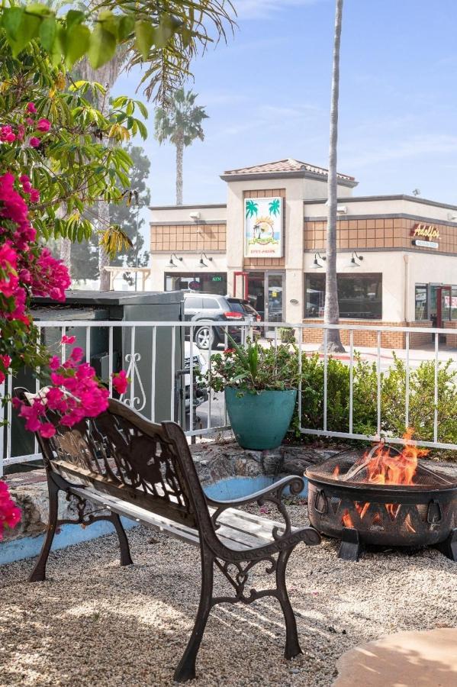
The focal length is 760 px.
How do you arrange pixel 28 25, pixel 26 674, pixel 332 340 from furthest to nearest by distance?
pixel 332 340 > pixel 26 674 > pixel 28 25

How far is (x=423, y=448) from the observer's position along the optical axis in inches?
240

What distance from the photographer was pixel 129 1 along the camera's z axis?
2.60 meters

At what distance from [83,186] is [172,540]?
2739mm

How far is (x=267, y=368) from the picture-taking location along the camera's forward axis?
631cm

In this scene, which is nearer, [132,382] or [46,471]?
[46,471]

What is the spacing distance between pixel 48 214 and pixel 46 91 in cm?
107

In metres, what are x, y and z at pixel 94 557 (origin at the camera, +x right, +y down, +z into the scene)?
(-0.83, 1.32, 4.70)

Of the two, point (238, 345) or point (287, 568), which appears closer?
point (287, 568)

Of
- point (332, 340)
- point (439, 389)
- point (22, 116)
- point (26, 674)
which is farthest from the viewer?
point (332, 340)

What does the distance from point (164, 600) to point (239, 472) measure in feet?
7.60

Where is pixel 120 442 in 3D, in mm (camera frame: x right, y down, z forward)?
(-487, 448, 3447)

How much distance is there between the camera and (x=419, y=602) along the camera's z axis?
4.12 metres

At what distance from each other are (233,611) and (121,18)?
119 inches

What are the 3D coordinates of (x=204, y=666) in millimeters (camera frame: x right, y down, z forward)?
(-100, 1364, 3211)

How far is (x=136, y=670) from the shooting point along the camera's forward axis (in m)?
3.14

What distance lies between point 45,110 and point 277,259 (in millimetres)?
28116

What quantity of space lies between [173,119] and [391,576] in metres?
53.2

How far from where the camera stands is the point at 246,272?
3381 centimetres

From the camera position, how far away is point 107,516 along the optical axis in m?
4.35

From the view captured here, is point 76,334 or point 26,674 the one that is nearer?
point 26,674

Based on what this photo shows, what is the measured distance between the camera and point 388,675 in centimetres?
317

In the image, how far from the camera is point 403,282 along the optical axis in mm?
30062
